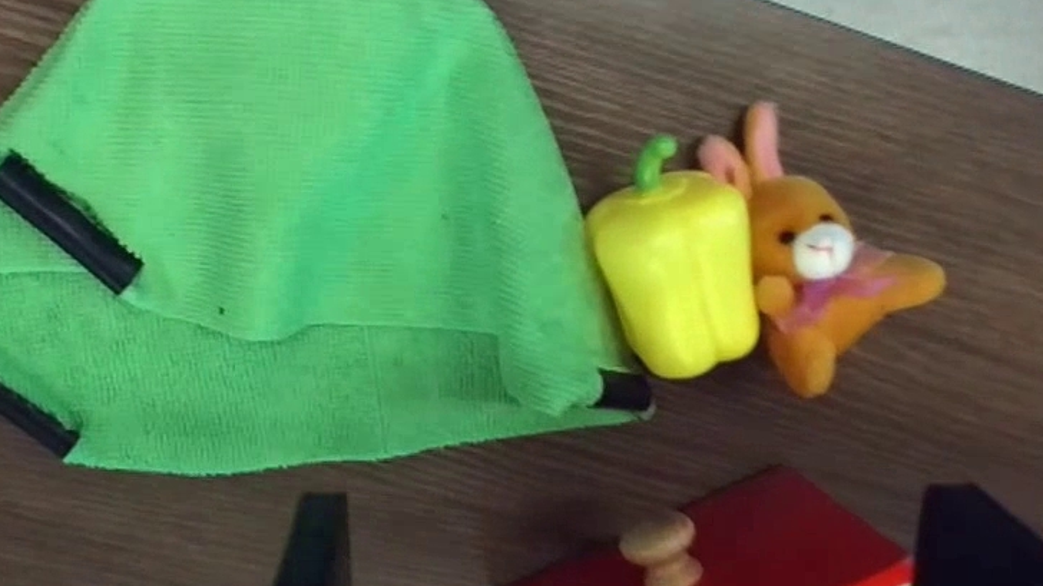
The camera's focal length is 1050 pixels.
I need the width of the green-stemmed yellow bell pepper. Measure in inches. Answer in JSON. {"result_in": 1.7}
The green-stemmed yellow bell pepper length? Measure in inches. Answer in JSON. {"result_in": 2.6}
Checking: how far is the turned wooden knob from my camera right now? Measure in inches. Answer in JSON. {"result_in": 12.1}
